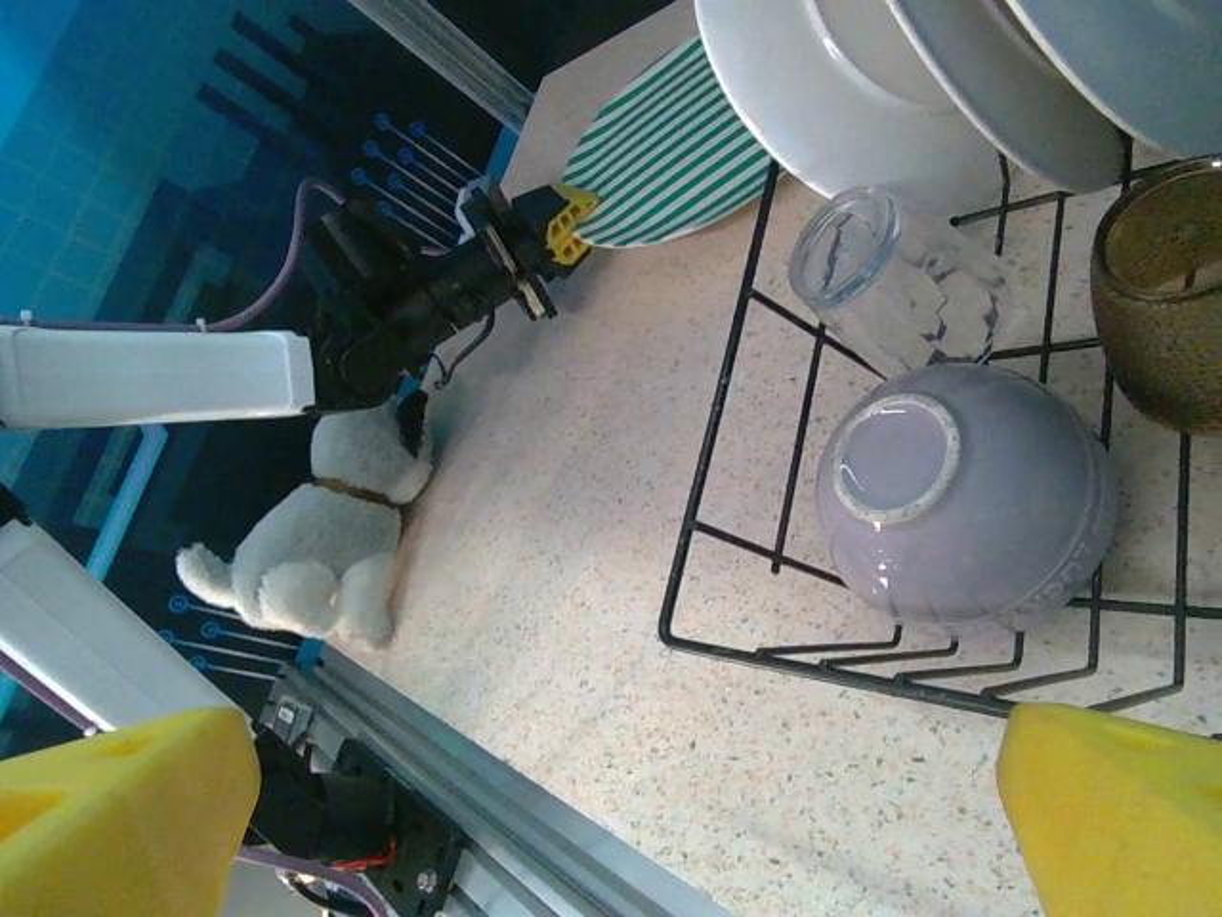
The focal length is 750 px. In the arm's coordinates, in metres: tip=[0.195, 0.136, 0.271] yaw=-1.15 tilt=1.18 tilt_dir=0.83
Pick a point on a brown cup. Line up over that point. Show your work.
Brown cup: pixel (1156, 258)
Spot straight below the gripper: (1152, 855)
Error right in the picture ~ 0.077 m
Error up in the picture ~ 0.172 m
Picture right, in the arm's axes = (cos(yaw), sin(yaw)) = (cos(-1.15), sin(-1.15)) = (0.408, -0.913)
Picture up, in the arm's axes = (-sin(yaw), cos(yaw)) = (0.913, 0.408)
Move = error right * picture right + error up * picture up = 0.077 * (0.408, -0.913) + 0.172 * (0.913, 0.408) = (0.188, 0.000) m
Goal = tip + move = (0.195, 0.136) + (0.188, 0.000) = (0.383, 0.136) m
Length of the move = sqrt(0.188**2 + 0.000**2) = 0.188 m
Lined up to begin with (within 0.02 m)? 0.188 >= 0.02, so no
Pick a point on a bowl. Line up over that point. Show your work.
Bowl: pixel (965, 488)
Spot straight below the gripper: (1152, 855)
Error right in the picture ~ -0.001 m
Error up in the picture ~ 0.110 m
Picture right, in the arm's axes = (cos(yaw), sin(yaw)) = (cos(-1.15), sin(-1.15)) = (0.408, -0.913)
Picture up, in the arm's axes = (-sin(yaw), cos(yaw)) = (0.913, 0.408)
Move = error right * picture right + error up * picture up = -0.001 * (0.408, -0.913) + 0.110 * (0.913, 0.408) = (0.100, 0.046) m
Goal = tip + move = (0.195, 0.136) + (0.100, 0.046) = (0.295, 0.182) m
Length of the move = sqrt(0.100**2 + 0.046**2) = 0.110 m
Lined up to begin with (within 0.02 m)? 0.110 >= 0.02, so no
